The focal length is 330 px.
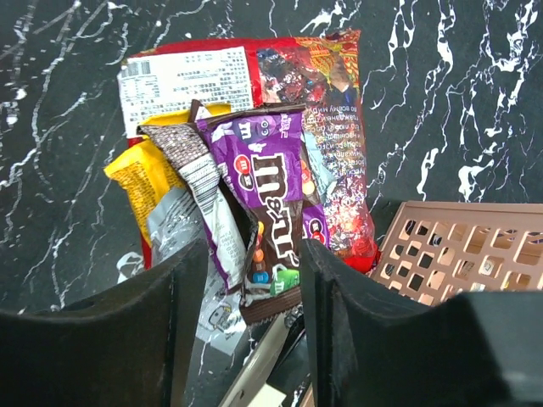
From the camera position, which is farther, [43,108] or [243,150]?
[43,108]

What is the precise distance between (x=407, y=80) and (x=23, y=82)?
353 mm

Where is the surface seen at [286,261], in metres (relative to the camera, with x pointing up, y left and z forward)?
(-0.032, -0.008, 0.193)

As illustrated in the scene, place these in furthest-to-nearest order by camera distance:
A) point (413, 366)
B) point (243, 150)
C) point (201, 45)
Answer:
point (201, 45) → point (243, 150) → point (413, 366)

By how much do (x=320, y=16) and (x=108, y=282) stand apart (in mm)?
316

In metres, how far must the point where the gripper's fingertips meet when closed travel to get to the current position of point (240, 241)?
0.05

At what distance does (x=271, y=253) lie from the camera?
190 mm

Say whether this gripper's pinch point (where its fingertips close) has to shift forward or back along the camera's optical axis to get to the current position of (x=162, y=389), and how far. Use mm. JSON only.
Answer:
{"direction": "back", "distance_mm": 66}

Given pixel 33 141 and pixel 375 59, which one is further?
pixel 375 59

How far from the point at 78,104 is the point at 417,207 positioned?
318mm

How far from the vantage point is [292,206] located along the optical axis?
20.2 cm

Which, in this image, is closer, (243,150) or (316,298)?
(316,298)

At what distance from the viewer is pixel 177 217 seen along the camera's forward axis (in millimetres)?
210

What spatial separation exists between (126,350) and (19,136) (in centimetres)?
28.6

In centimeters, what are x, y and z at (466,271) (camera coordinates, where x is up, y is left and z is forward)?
(-4.6, -13.8, 23.5)

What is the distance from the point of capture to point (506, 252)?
214 mm

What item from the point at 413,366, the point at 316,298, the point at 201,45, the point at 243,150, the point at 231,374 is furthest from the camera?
the point at 231,374

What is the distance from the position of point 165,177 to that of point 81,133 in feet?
0.33

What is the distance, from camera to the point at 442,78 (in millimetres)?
353

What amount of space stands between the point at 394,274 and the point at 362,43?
0.748 ft

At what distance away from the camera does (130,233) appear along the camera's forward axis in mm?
289

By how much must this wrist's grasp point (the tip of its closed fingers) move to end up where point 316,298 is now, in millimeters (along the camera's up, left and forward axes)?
(-11, -22, -49)

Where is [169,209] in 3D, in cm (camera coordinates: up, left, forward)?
(-0.1, 6.5, 21.0)

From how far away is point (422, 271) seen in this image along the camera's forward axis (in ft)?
0.90

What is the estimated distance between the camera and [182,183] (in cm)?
19.5

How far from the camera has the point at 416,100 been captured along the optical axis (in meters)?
0.35

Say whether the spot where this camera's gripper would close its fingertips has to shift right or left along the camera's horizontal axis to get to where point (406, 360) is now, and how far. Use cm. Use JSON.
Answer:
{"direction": "right", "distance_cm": 2.7}
